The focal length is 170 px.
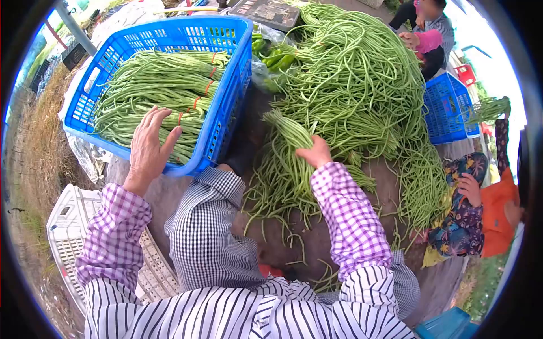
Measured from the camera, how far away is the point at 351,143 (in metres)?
0.577

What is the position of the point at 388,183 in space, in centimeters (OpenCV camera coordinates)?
(57.7, 7.2, 67.6)

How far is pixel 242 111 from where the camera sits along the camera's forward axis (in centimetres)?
54.3

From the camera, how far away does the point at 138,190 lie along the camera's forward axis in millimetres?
232

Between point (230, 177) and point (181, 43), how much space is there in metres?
0.485

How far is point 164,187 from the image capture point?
1.892 ft

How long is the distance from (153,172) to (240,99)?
35.6cm

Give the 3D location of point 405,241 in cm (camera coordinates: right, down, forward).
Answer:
(84.6, 45.0, 73.3)

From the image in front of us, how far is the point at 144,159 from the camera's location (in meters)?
0.232

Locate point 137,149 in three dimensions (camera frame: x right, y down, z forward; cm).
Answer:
(-21.8, -3.2, 23.1)

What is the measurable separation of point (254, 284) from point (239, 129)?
44.6cm

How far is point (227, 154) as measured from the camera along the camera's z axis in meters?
0.512

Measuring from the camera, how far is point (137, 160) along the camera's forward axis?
0.762 feet

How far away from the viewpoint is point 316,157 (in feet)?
1.327

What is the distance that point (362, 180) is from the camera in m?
0.597

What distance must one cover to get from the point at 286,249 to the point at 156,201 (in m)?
0.524
